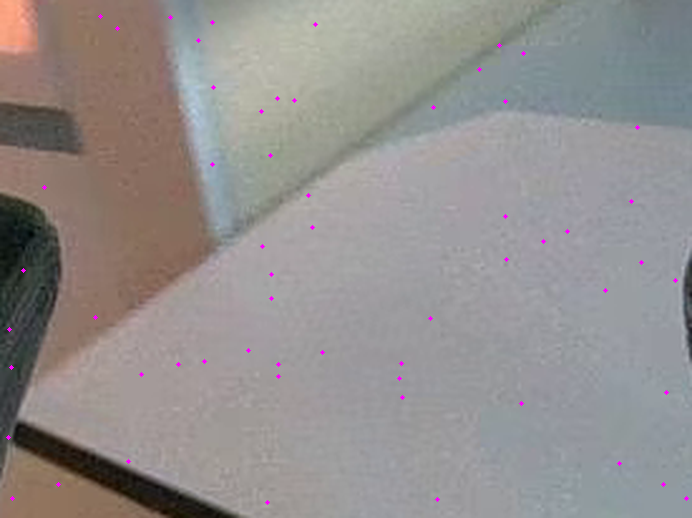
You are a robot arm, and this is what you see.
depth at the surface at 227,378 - 38.4 centimetres
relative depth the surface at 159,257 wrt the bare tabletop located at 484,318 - 15.2 centimetres
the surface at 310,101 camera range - 54.2 centimetres
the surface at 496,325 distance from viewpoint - 38.3 centimetres
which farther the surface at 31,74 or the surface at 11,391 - the surface at 31,74
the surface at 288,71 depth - 52.5 centimetres
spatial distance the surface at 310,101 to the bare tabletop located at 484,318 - 19.9 centimetres
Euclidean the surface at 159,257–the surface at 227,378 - 17.2 centimetres
